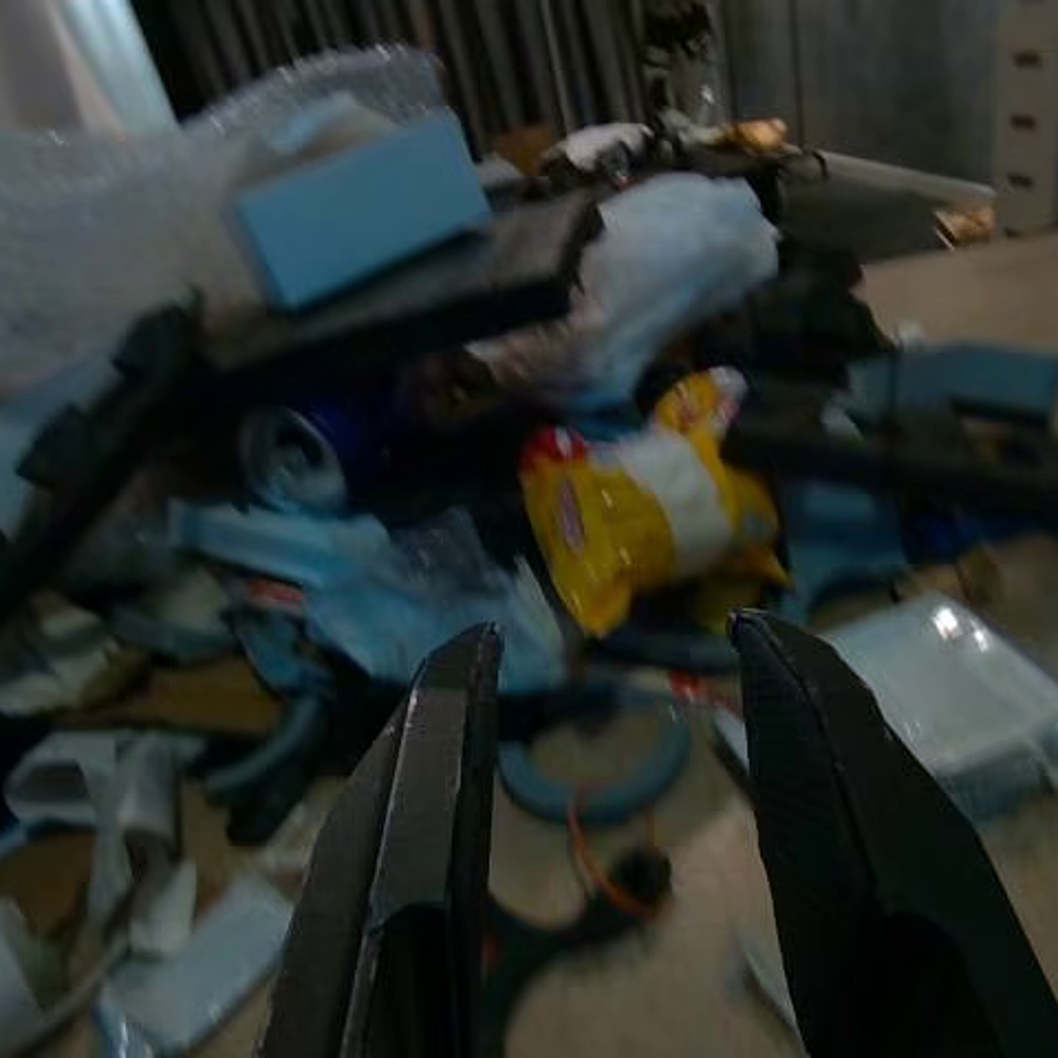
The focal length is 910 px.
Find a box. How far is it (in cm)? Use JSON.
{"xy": [395, 192], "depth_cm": 36.4}
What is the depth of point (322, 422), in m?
0.338
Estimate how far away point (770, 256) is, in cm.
43.2
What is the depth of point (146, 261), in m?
0.357
